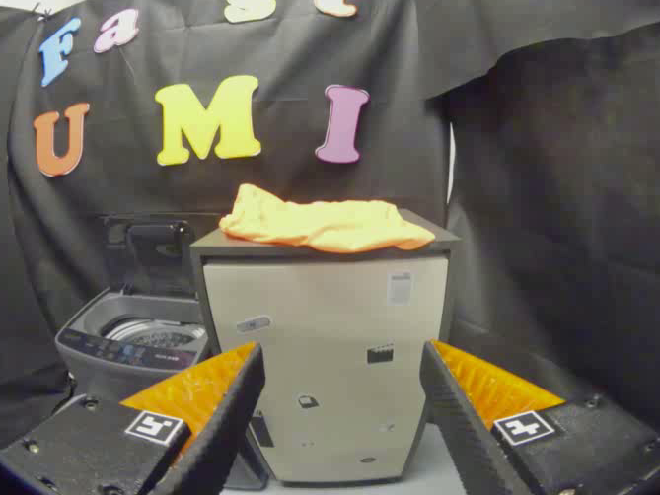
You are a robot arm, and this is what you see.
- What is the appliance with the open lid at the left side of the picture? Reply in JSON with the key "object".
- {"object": "top-loading washing machine"}
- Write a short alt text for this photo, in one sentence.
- A robot gripper faces a pale-fronted cabinet with a cloth on top, in front of black drapes decorated with colourful letters.
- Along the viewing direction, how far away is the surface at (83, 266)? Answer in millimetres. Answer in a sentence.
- The estimated depth of the surface at (83, 266) from the camera is 1003 mm.
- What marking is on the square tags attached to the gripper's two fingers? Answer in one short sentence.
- Each tag has a blocky black-and-white pattern, like a printed marker code.
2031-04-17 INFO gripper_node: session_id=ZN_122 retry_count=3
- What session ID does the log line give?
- ZN_122
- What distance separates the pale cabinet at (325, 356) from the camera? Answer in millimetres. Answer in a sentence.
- The pale cabinet at (325, 356) lies at roughly 451 mm from the camera.
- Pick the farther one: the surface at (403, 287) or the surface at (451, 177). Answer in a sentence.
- Between the surface at (403, 287) and the surface at (451, 177), the greater distance from the camera belongs to the surface at (451, 177).
